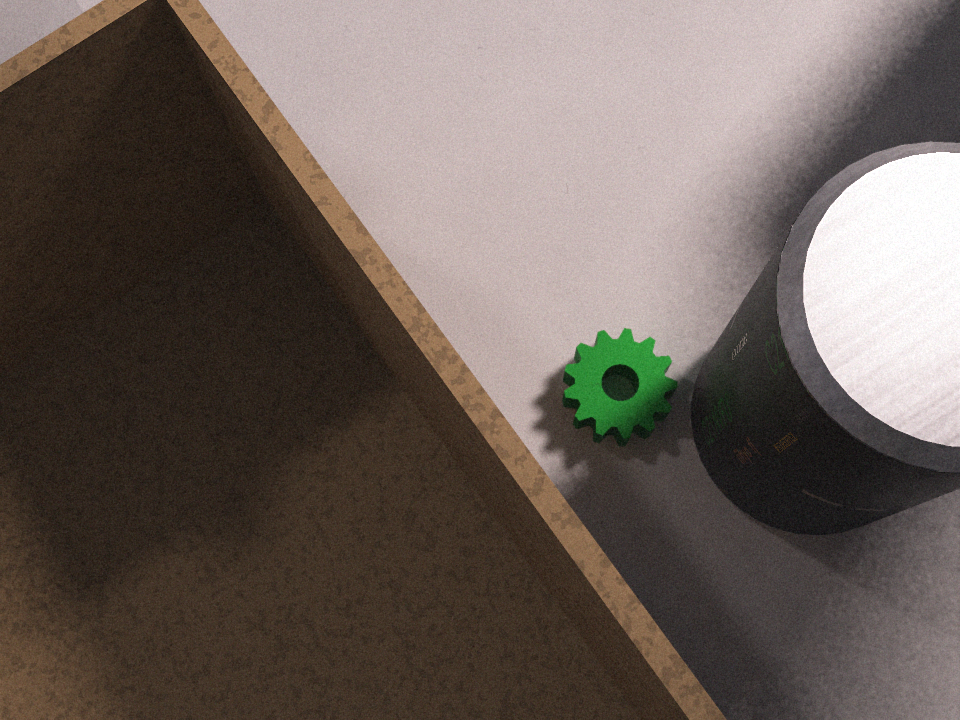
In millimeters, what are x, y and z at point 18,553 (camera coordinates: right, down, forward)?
(-129, 54, 341)

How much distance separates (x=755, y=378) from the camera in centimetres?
26.0

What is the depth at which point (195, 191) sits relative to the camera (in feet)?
1.089

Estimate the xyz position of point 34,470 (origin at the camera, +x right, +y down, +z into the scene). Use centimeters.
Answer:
(-12.6, 3.1, 34.6)

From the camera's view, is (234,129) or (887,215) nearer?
(887,215)

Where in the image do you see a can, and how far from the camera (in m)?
(845, 354), 0.227 m

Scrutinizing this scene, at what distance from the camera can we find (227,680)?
33.1 cm

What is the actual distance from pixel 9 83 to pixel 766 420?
172 millimetres

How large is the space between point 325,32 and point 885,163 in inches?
7.97

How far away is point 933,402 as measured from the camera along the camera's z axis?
0.225 metres

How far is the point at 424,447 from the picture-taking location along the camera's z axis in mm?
346

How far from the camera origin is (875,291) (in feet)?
0.755

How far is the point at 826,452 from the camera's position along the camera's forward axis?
0.807 ft

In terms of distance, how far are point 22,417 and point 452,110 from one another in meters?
0.156

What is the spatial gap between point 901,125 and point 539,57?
11.2 cm

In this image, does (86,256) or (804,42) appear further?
(804,42)

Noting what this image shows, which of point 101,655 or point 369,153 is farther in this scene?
point 369,153

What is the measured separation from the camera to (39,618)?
13.24 inches
